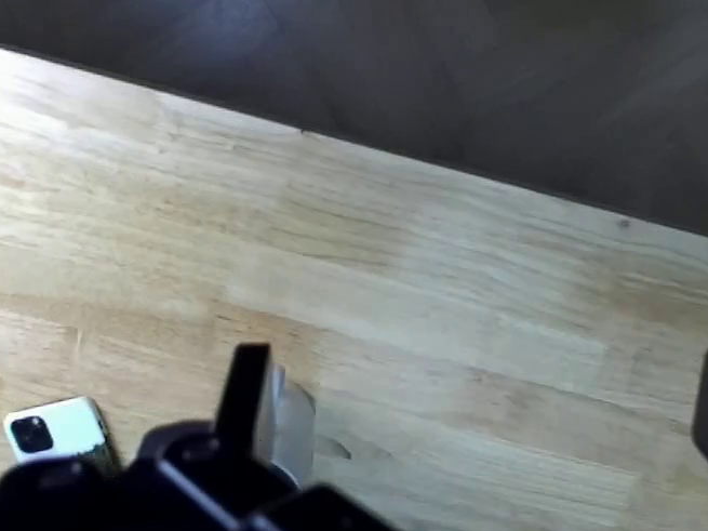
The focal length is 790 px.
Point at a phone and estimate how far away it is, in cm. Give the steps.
Pixel: (66, 428)
Edge pixels: (5, 435), (110, 435)
Size in the image = 110 - 5 = 105 px
Actual size ≈ 8.2 cm
Depth = focal length · actual size / size in the image = 790 · 8.2 / 105 = 61.7 cm
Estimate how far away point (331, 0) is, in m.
1.19
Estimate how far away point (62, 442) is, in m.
0.62
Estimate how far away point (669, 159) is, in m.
1.22
